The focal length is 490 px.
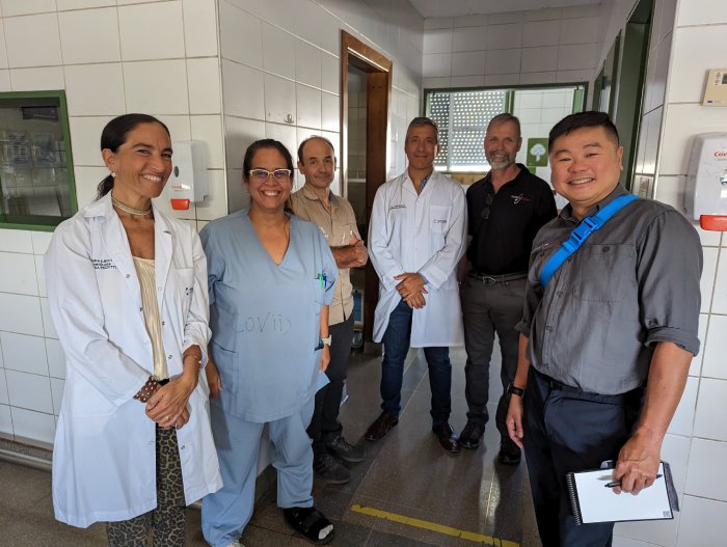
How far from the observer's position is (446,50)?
449 centimetres

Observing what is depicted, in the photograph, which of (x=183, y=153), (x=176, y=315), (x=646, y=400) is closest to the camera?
(x=646, y=400)

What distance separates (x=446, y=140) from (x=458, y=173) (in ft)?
1.20

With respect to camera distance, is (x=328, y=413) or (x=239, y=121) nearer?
(x=239, y=121)

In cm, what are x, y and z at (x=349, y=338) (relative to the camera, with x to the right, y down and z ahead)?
(-7, 32, 238)

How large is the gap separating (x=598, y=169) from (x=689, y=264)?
312 millimetres

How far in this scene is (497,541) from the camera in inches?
76.1

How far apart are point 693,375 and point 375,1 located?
289 cm

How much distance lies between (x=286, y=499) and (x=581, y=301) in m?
1.42

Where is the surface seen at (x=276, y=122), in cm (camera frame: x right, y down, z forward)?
(-39, -68, 221)

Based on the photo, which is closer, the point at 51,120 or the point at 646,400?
the point at 646,400

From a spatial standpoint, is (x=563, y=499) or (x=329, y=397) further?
(x=329, y=397)

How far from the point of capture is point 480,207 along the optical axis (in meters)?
2.43

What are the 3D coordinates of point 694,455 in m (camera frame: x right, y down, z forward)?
(1.10, 0.60, 1.62)

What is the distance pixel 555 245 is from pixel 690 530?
1.15m

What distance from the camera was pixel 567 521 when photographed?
4.39 ft

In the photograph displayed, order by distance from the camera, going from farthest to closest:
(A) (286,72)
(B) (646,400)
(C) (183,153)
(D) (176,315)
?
(A) (286,72), (C) (183,153), (D) (176,315), (B) (646,400)

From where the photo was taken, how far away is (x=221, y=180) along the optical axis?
191 centimetres

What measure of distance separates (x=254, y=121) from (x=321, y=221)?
0.51 m

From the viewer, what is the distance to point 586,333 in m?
1.23

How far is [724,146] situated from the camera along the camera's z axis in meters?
1.39

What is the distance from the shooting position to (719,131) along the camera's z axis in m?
1.46

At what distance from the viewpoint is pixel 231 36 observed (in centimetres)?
185
